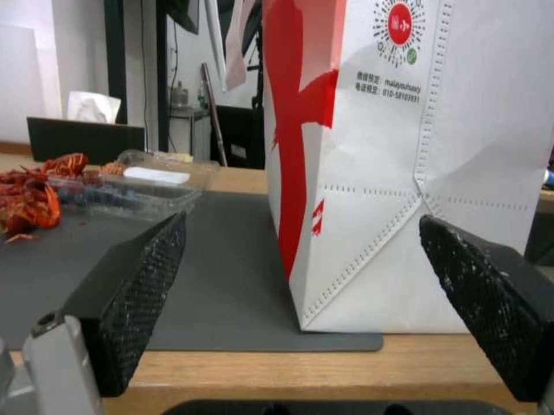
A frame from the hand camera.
Behind the spot at (347, 299), at a greater camera distance, sits the spot at (25, 179), by 20.4 centimeters.
The spot at (347, 299) and the spot at (433, 183) sit about 9.9 centimeters from each other.
The distance from the spot at (25, 179) to the spot at (269, 334) is 45.2 centimeters.
The picture puts the spot at (366, 97) at a depth of 20.1 centimeters.
Looking through the camera, the spot at (166, 110) is about 135.7 centimeters away.
A string stretched from the spot at (371, 91) to the spot at (366, 97) would measure 0.5 centimeters.
The distance from the camera to the spot at (433, 183) comes out to 22.1 centimeters.
